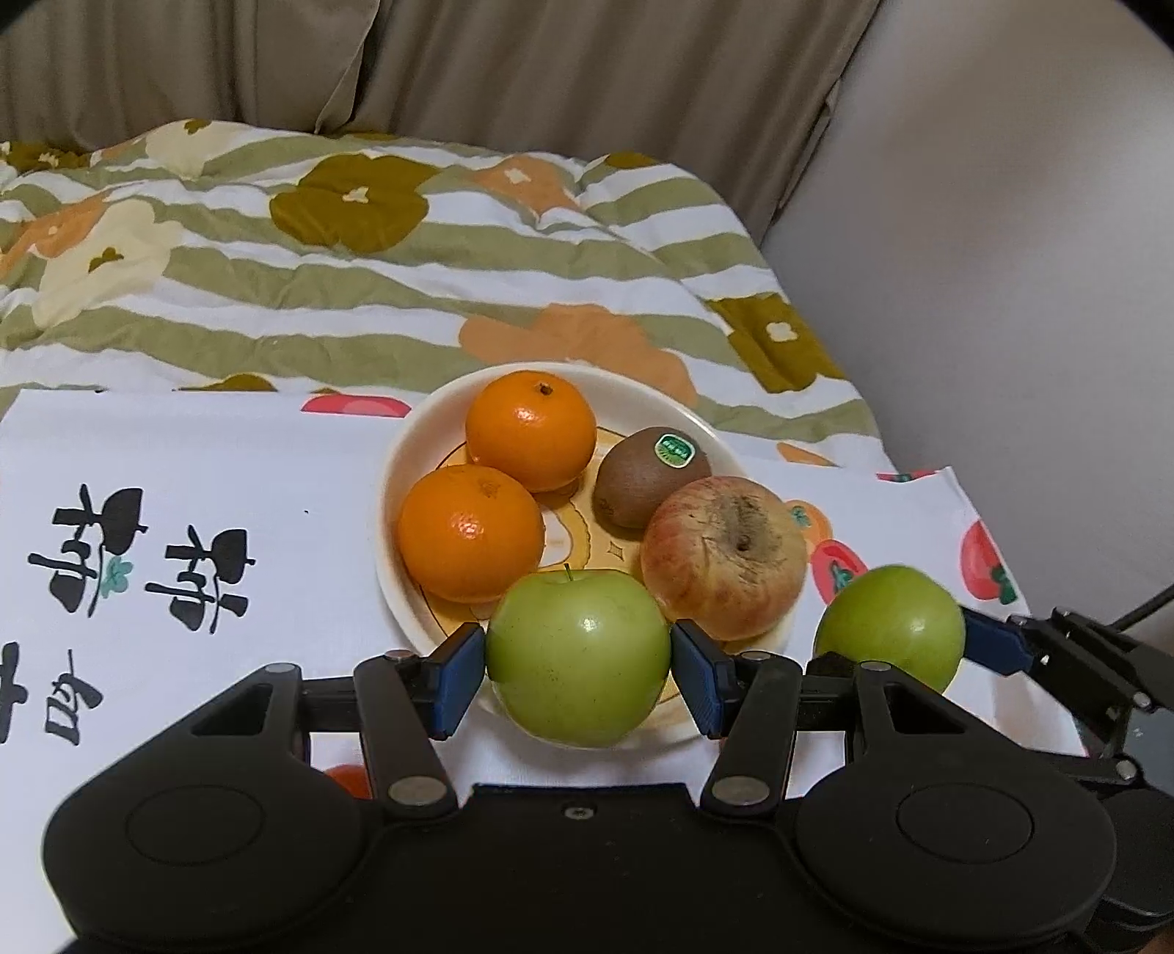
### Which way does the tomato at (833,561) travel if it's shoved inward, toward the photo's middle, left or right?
Left.

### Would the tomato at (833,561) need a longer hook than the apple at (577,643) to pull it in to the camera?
Yes.

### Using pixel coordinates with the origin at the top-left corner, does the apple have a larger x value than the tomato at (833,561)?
No.

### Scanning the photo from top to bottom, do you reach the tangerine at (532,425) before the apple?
Yes.

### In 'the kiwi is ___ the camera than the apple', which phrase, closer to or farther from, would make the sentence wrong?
Closer to.

